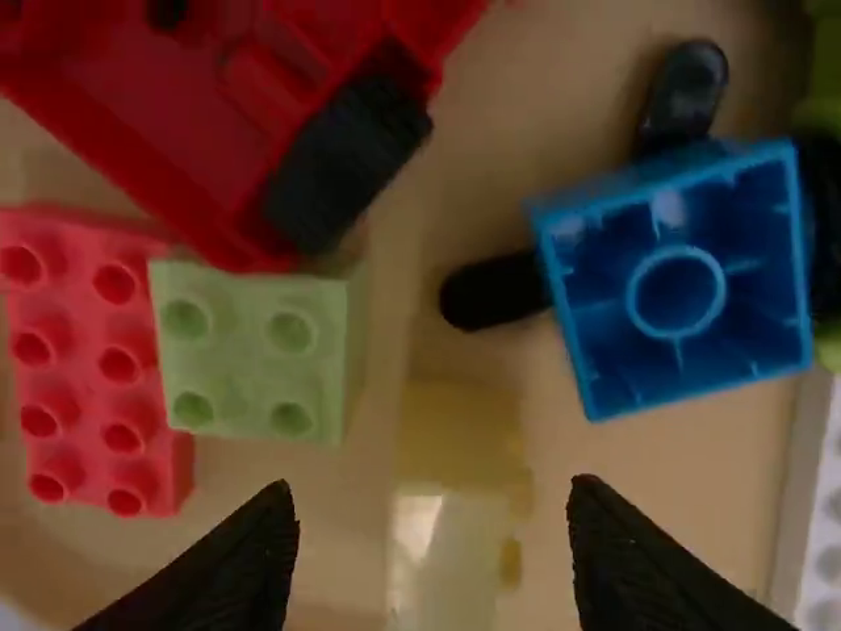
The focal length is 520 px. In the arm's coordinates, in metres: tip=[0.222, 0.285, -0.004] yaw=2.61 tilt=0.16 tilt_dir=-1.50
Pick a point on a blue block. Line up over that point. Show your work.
Blue block: at (769, 283)
Going straight down, the gripper lands at: (434, 506)
Error right in the picture ≈ 0.048 m
Error up in the picture ≈ 0.045 m
Picture right, in the arm's axes = (cos(yaw), sin(yaw)) = (cos(2.61), sin(2.61)) = (-0.862, 0.507)
Picture up, in the arm's axes = (-sin(yaw), cos(yaw)) = (-0.507, -0.862)
Move = error right × picture right + error up × picture up = 0.048 × (-0.862, 0.507) + 0.045 × (-0.507, -0.862) = (-0.064, -0.014) m
Target = tip + move = (0.222, 0.285) + (-0.064, -0.014) = (0.158, 0.271) m
Distance to move = √((-0.064)² + (-0.014)²) = 0.066 m
Lined up before moving (within 0.02 m)? 0.066 ≥ 0.02, so no
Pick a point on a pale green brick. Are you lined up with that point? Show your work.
Pale green brick: at (251, 349)
Going straight down, the gripper lands at: (434, 506)
Error right in the picture ≈ -0.031 m
Error up in the picture ≈ 0.031 m
Picture right, in the arm's axes = (cos(yaw), sin(yaw)) = (cos(2.61), sin(2.61)) = (-0.862, 0.507)
Picture up, in the arm's axes = (-sin(yaw), cos(yaw)) = (-0.507, -0.862)
Move = error right × picture right + error up × picture up = -0.031 × (-0.862, 0.507) + 0.031 × (-0.507, -0.862) = (0.011, -0.042) m
Target = tip + move = (0.222, 0.285) + (0.011, -0.042) = (0.233, 0.243) m
Distance to move = √(0.011² + (-0.042)²) = 0.043 m
Lined up (within 0.02 m)? 0.043 ≥ 0.02, so no
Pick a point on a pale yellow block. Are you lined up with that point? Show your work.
Pale yellow block: at (461, 442)
Going straight down, the gripper lands at: (434, 506)
Error right in the picture ≈ 0.005 m
Error up in the picture ≈ 0.013 m
Picture right, in the arm's axes = (cos(yaw), sin(yaw)) = (cos(2.61), sin(2.61)) = (-0.862, 0.507)
Picture up, in the arm's axes = (-sin(yaw), cos(yaw)) = (-0.507, -0.862)
Move = error right × picture right + error up × picture up = 0.005 × (-0.862, 0.507) + 0.013 × (-0.507, -0.862) = (-0.011, -0.009) m
Target = tip + move = (0.222, 0.285) + (-0.011, -0.009) = (0.211, 0.276) m
Distance to move = √((-0.011)² + (-0.009)²) = 0.014 m
Lined up (within 0.02 m)? 0.014 < 0.02, so yes
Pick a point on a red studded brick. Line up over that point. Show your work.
Red studded brick: at (99, 356)
Going straight down, the gripper lands at: (434, 506)
Error right in the picture ≈ -0.066 m
Error up in the picture ≈ 0.025 m
Picture right, in the arm's axes = (cos(yaw), sin(yaw)) = (cos(2.61), sin(2.61)) = (-0.862, 0.507)
Picture up, in the arm's axes = (-sin(yaw), cos(yaw)) = (-0.507, -0.862)
Move = error right × picture right + error up × picture up = -0.066 × (-0.862, 0.507) + 0.025 × (-0.507, -0.862) = (0.044, -0.055) m
Target = tip + move = (0.222, 0.285) + (0.044, -0.055) = (0.266, 0.230) m
Distance to move = √(0.044² + (-0.055)²) = 0.070 m
Lined up before moving (within 0.02 m)? 0.070 ≥ 0.02, so no
